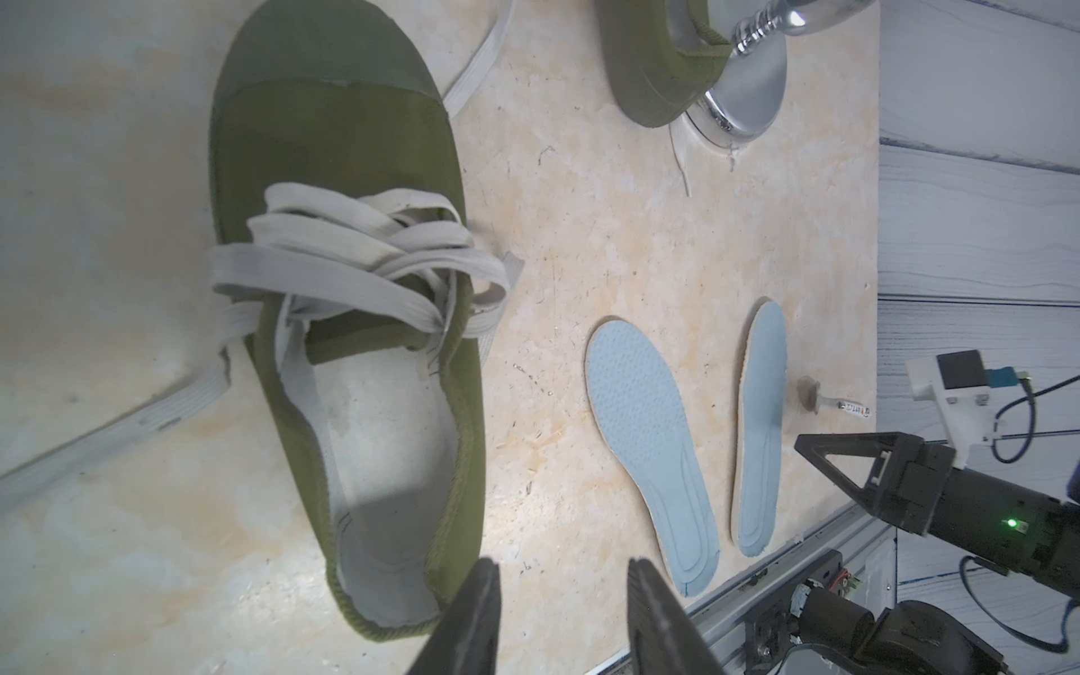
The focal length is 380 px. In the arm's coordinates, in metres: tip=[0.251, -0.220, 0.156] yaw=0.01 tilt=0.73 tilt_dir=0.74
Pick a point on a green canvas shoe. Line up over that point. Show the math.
Green canvas shoe: at (665, 54)
Where the gripper would land: (447, 480)
Offset right in the image: about 0.142 m
Offset up in the image: about 0.228 m
Image right, in the arm's axes = (cos(yaw), sin(yaw)) = (cos(0.01), sin(0.01)) = (1.000, 0.010)
Image up, in the arm's axes = (-sin(yaw), cos(yaw)) = (-0.010, 1.000)
Move = offset right * image right + offset up * image up = 0.142 * (1.000, 0.010) + 0.228 * (-0.010, 1.000) = (0.140, 0.229) m
Goal = tip + move = (0.251, -0.220) + (0.140, 0.229) = (0.391, 0.009) m
Distance to move = sqrt(0.140^2 + 0.229^2) = 0.268 m
Lined up to begin with (within 0.02 m)? 0.268 >= 0.02, so no
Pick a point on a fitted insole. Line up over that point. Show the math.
Fitted insole: at (635, 401)
Where the gripper would land: (447, 480)
Offset right in the image: about 0.167 m
Offset up in the image: about 0.014 m
Image right, in the arm's axes = (cos(yaw), sin(yaw)) = (cos(0.01), sin(0.01)) = (1.000, 0.010)
Image up, in the arm's axes = (-sin(yaw), cos(yaw)) = (-0.010, 1.000)
Move = offset right * image right + offset up * image up = 0.167 * (1.000, 0.010) + 0.014 * (-0.010, 1.000) = (0.167, 0.016) m
Goal = tip + move = (0.251, -0.220) + (0.167, 0.016) = (0.418, -0.204) m
Distance to move = sqrt(0.167^2 + 0.016^2) = 0.168 m
Lined up to begin with (within 0.02 m)? 0.168 >= 0.02, so no
